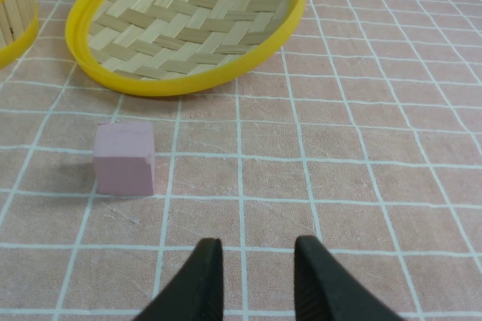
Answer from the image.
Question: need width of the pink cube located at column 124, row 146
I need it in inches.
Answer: It measures about 1.4 in.

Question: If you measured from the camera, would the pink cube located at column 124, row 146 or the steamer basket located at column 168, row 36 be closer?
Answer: the pink cube

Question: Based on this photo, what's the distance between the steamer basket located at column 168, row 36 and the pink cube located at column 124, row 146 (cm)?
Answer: Approximately 17.8 cm.

